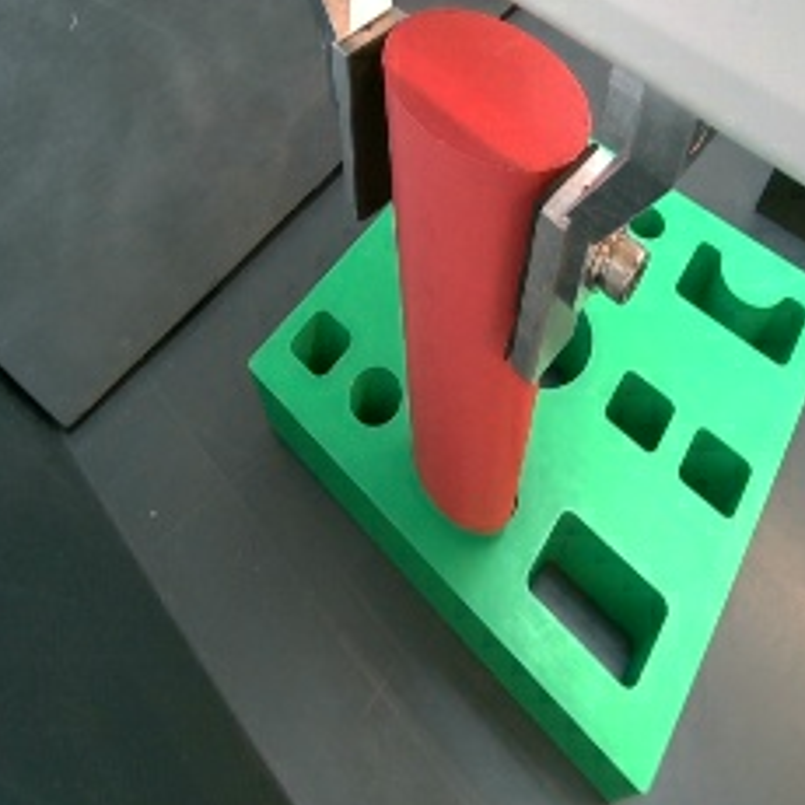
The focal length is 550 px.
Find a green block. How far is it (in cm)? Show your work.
Position in the image: (666, 432)
Edges: (429, 595), (753, 241)
Span in pixels = √((753 − 429)² + (595 − 241)²) = 480 px
Real span ≈ 23.7 cm
Depth = focal length × real span / span in pixels = 550 × 23.7 / 480 = 27.2 cm
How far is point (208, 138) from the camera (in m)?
0.363
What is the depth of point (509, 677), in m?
0.247
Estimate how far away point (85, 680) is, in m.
0.200
